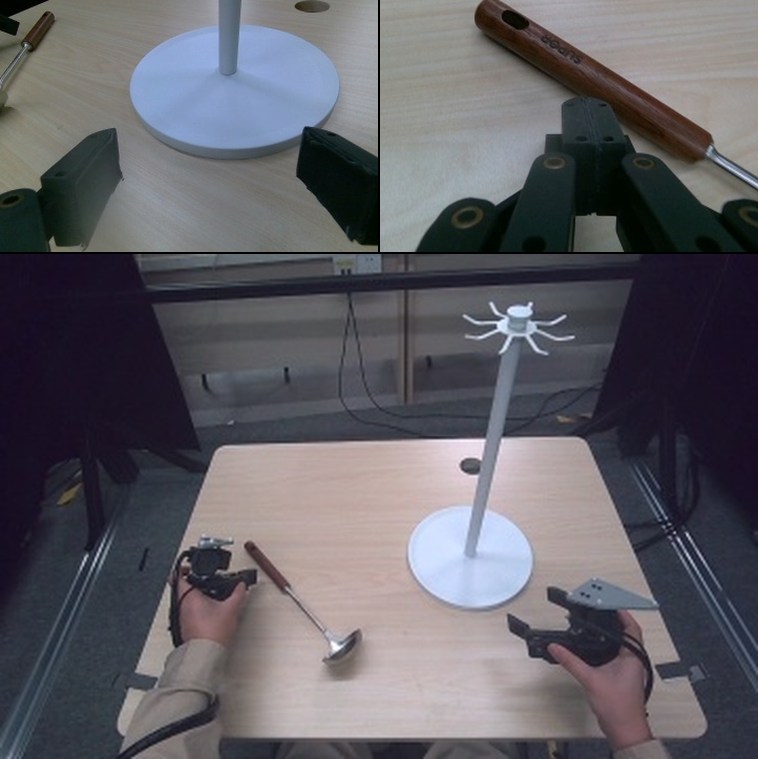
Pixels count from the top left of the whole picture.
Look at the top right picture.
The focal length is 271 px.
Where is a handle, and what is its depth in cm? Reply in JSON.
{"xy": [593, 78], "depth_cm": 11.3}
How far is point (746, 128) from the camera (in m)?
0.142
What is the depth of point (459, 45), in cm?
14.3
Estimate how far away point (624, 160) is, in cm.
7.0
